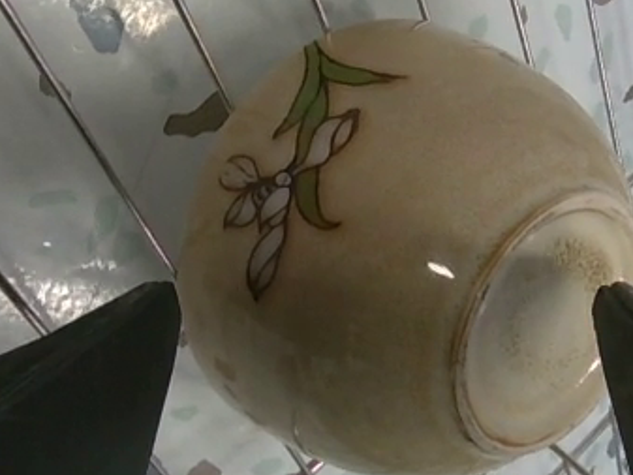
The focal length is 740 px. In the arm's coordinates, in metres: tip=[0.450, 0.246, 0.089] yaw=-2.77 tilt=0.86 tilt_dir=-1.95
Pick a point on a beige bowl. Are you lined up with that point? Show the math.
Beige bowl: at (414, 218)
Going straight down, the gripper lands at: (381, 295)
Gap right in the image ≈ 0.002 m
Gap up in the image ≈ 0.018 m
Image right, in the arm's axes = (cos(yaw), sin(yaw)) = (cos(-2.77), sin(-2.77)) = (-0.932, -0.363)
Image up, in the arm's axes = (-sin(yaw), cos(yaw)) = (0.363, -0.932)
Move = gap right · image right + gap up · image up = 0.002 · (-0.932, -0.363) + 0.018 · (0.363, -0.932) = (0.005, -0.018) m
Goal = tip + move = (0.450, 0.246) + (0.005, -0.018) = (0.455, 0.228) m
Length of the move = √(0.005² + (-0.018)²) = 0.019 m
Lined up (within 0.02 m)? 0.019 < 0.02, so yes
